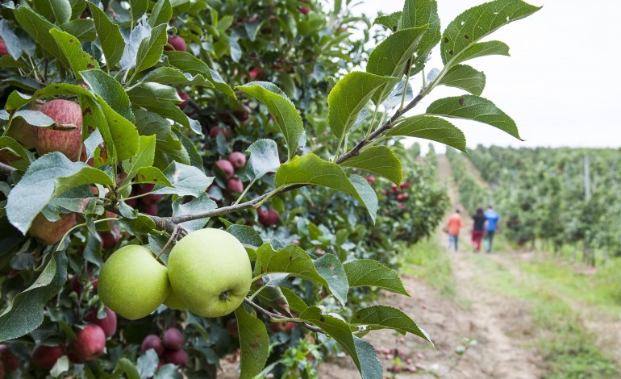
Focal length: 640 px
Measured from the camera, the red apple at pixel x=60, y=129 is 64 centimetres away.
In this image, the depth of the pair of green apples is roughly 56 centimetres.
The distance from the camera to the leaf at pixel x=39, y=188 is 50 centimetres.
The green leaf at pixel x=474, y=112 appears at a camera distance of 63 centimetres.
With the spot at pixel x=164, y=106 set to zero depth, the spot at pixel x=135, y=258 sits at -14 centimetres.
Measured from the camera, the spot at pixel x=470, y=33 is 61 centimetres away.
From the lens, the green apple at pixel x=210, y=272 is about 55 centimetres away.
